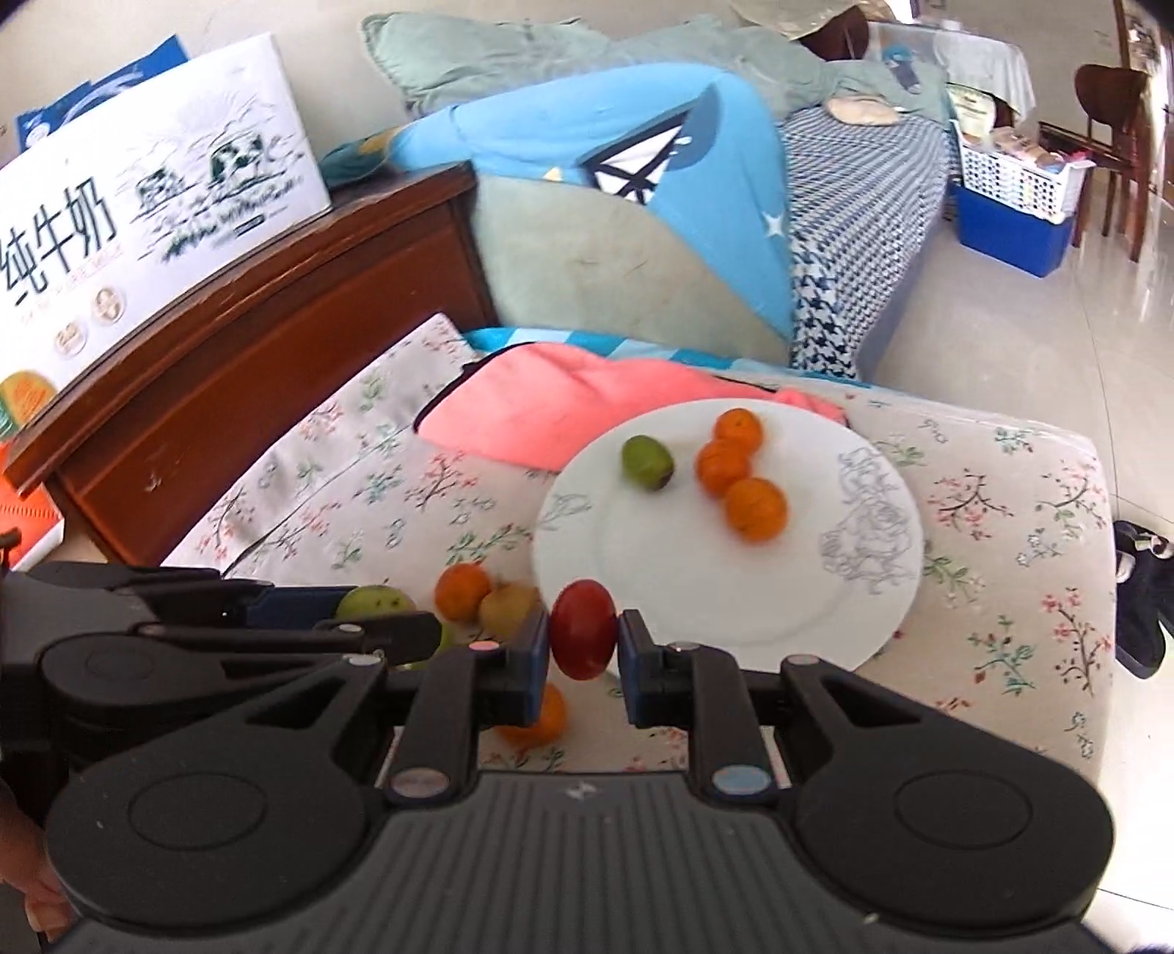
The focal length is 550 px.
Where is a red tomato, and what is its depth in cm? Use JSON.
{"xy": [585, 627], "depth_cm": 13.8}
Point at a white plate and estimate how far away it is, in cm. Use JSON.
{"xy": [829, 588], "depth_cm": 24.4}
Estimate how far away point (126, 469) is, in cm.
31.2
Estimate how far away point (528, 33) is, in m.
0.756
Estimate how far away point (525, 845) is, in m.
0.048
